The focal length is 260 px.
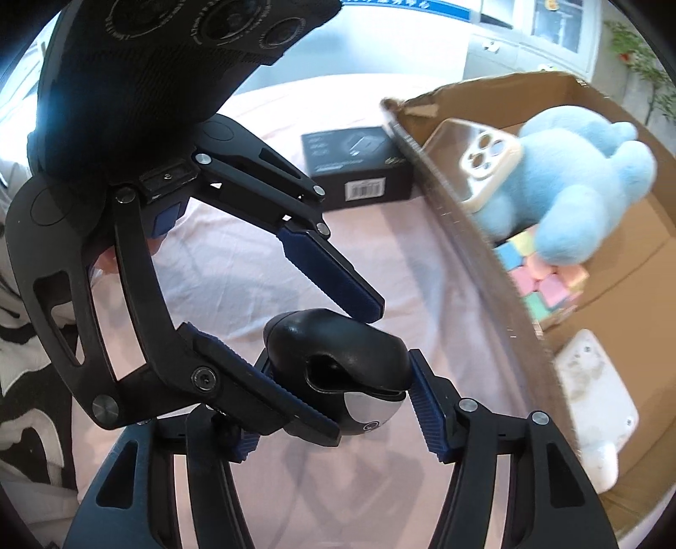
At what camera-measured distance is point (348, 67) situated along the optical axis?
1016 millimetres

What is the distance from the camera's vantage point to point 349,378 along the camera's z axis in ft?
0.277

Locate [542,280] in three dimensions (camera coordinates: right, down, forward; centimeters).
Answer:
(10.5, -0.2, 10.5)

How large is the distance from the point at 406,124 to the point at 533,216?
0.523ft

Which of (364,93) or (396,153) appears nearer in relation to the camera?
(396,153)

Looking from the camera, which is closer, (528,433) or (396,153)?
(528,433)

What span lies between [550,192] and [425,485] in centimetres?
17.0

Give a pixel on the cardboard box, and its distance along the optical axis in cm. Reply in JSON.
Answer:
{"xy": [477, 262], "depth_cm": 13.8}

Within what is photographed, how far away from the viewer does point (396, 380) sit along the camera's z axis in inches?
3.53

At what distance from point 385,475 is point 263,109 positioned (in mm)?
540

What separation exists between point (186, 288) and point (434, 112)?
27.9cm

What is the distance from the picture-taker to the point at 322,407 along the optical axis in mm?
87

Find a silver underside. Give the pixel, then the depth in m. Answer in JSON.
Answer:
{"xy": [366, 410], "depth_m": 0.090}

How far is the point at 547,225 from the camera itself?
95mm

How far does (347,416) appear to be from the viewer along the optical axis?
8.9cm

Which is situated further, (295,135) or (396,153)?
(295,135)

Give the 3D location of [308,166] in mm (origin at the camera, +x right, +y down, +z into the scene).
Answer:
(-24, -94, 195)

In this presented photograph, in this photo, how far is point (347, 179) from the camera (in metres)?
0.195

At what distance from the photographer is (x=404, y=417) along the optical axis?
0.414ft
